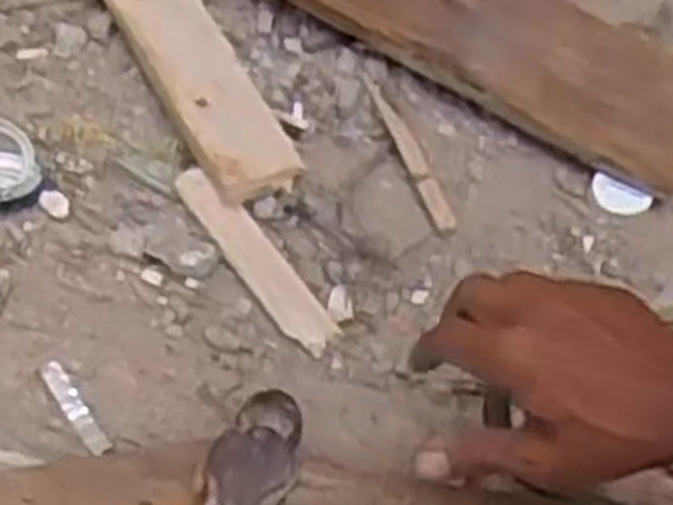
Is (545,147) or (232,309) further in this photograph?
(545,147)

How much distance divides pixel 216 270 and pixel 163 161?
0.318ft

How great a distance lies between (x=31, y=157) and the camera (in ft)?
2.624

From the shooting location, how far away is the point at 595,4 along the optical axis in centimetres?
86.1

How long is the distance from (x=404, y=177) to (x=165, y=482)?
0.295 meters

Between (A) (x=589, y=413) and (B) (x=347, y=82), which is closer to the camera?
(A) (x=589, y=413)

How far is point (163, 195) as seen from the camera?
2.574 ft

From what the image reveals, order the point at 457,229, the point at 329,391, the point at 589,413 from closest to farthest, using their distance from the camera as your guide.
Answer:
the point at 589,413 < the point at 329,391 < the point at 457,229

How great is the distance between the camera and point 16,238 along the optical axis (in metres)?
0.755

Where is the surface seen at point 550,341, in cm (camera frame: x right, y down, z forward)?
(9.0, 3.8, 51.3)

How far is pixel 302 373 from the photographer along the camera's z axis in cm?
70.4

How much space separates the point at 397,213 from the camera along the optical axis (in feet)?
2.588

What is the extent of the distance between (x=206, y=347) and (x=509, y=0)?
12.80 inches

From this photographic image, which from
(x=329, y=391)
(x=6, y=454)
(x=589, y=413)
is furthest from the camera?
(x=329, y=391)

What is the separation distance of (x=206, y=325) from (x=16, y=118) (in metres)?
0.225

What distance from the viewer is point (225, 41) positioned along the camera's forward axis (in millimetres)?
854

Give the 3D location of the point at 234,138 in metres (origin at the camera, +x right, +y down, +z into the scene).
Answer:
(-0.066, -0.073, 0.785)

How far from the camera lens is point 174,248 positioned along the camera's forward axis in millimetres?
752

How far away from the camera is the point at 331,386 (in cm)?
70.0

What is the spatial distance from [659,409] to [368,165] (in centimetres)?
36.6

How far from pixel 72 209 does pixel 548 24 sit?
13.30 inches

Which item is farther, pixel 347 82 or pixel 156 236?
pixel 347 82

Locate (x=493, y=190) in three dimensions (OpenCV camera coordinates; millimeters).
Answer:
(102, -40, 798)
